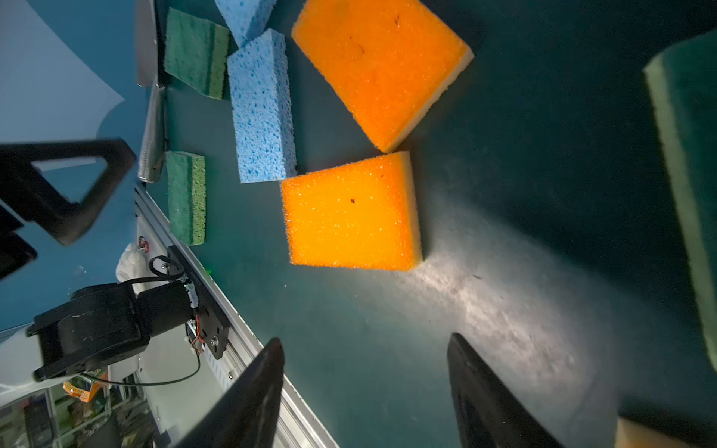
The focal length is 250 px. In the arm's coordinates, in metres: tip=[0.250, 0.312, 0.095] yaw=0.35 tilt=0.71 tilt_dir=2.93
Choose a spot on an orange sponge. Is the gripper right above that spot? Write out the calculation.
Orange sponge: at (349, 206)
Going straight down, the gripper lands at: (437, 282)
Offset right in the image ≈ -0.056 m
Offset up in the image ≈ 0.045 m
Image right, in the arm's axes = (cos(yaw), sin(yaw)) = (cos(0.35), sin(0.35)) = (0.939, 0.343)
Image up, in the arm's axes = (-sin(yaw), cos(yaw)) = (-0.343, 0.939)
Move = offset right * image right + offset up * image up = -0.056 * (0.939, 0.343) + 0.045 * (-0.343, 0.939) = (-0.068, 0.023) m
Goal = tip + move = (0.250, 0.312) + (-0.068, 0.023) = (0.182, 0.335) m
Distance to move = sqrt((-0.068)^2 + 0.023^2) = 0.072 m
Lined up (within 0.02 m)? 0.072 >= 0.02, so no
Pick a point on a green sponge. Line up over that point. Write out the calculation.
Green sponge: at (185, 165)
Going straight down, the gripper lands at: (437, 282)
Offset right in the image ≈ -0.332 m
Offset up in the image ≈ 0.079 m
Image right, in the arm's axes = (cos(yaw), sin(yaw)) = (cos(0.35), sin(0.35)) = (0.939, 0.343)
Image up, in the arm's axes = (-sin(yaw), cos(yaw)) = (-0.343, 0.939)
Move = offset right * image right + offset up * image up = -0.332 * (0.939, 0.343) + 0.079 * (-0.343, 0.939) = (-0.339, -0.040) m
Goal = tip + move = (0.250, 0.312) + (-0.339, -0.040) = (-0.089, 0.272) m
Distance to move = sqrt((-0.339)^2 + (-0.040)^2) = 0.341 m
Lined up to begin with (within 0.02 m)? 0.341 >= 0.02, so no
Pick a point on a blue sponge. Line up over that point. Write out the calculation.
Blue sponge: at (245, 14)
Going straight down, the gripper lands at: (437, 282)
Offset right in the image ≈ -0.182 m
Offset up in the image ≈ 0.204 m
Image right, in the arm's axes = (cos(yaw), sin(yaw)) = (cos(0.35), sin(0.35)) = (0.939, 0.343)
Image up, in the arm's axes = (-sin(yaw), cos(yaw)) = (-0.343, 0.939)
Move = offset right * image right + offset up * image up = -0.182 * (0.939, 0.343) + 0.204 * (-0.343, 0.939) = (-0.241, 0.129) m
Goal = tip + move = (0.250, 0.312) + (-0.241, 0.129) = (0.009, 0.441) m
Distance to move = sqrt((-0.241)^2 + 0.129^2) = 0.273 m
Lined up to begin with (within 0.02 m)? 0.273 >= 0.02, so no
